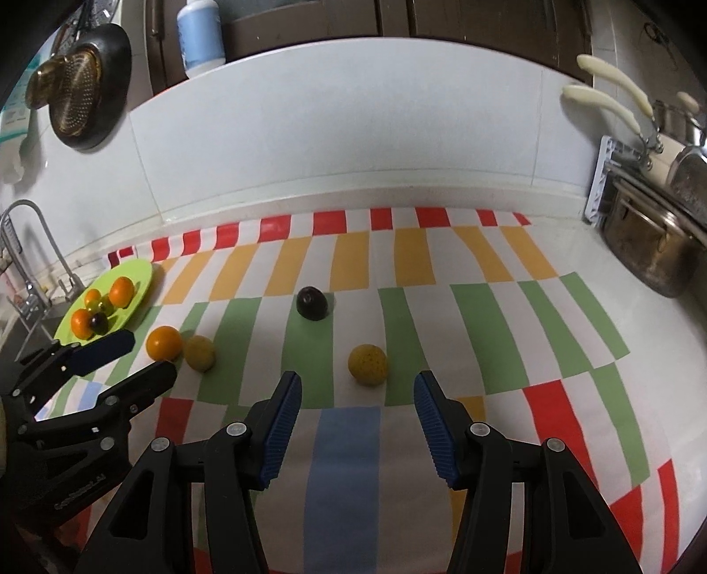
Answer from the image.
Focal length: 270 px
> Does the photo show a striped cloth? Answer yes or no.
yes
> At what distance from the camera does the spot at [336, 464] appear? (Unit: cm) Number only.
13.9
